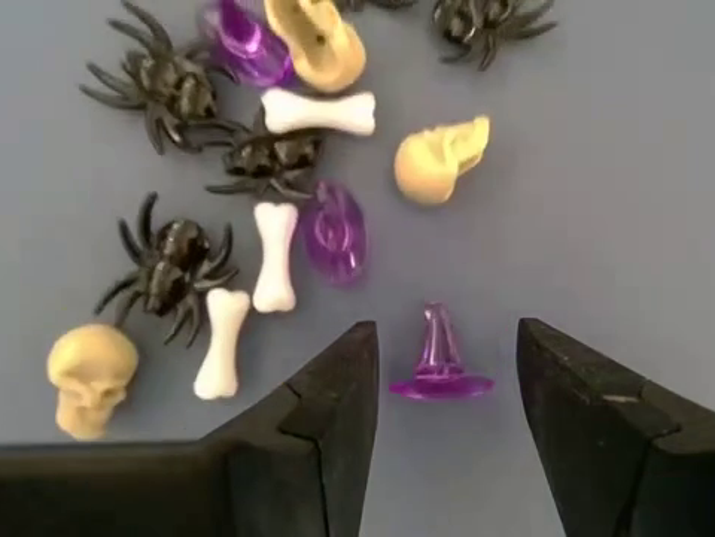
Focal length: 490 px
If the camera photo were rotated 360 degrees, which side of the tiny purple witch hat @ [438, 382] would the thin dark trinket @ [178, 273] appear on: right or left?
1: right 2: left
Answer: 2
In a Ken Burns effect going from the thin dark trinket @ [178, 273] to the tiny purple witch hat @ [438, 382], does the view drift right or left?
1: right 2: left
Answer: 1
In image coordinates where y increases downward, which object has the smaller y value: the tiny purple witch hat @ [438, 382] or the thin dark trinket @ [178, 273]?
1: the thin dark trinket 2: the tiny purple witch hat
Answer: 1
